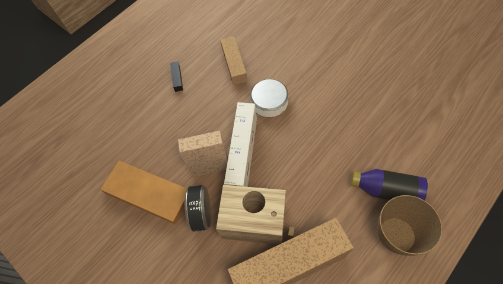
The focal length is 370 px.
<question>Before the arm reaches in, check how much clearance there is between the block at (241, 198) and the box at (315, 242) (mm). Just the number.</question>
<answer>13</answer>
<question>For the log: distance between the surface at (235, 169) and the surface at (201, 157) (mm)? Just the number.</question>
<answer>68</answer>
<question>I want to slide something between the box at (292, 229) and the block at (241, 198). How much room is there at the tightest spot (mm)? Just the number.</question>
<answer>10</answer>
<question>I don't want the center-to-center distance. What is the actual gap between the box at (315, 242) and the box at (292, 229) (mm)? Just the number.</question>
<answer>8</answer>
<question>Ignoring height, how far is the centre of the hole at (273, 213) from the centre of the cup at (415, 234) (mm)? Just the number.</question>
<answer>228</answer>
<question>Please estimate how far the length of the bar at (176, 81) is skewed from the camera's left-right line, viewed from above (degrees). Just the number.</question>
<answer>79</answer>
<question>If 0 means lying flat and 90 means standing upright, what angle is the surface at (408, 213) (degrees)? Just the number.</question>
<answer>75</answer>
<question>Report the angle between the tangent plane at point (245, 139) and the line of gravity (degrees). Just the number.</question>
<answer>90</answer>
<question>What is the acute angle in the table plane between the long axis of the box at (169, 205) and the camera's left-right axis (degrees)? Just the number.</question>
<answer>24</answer>
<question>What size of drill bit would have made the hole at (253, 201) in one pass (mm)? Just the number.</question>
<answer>41</answer>
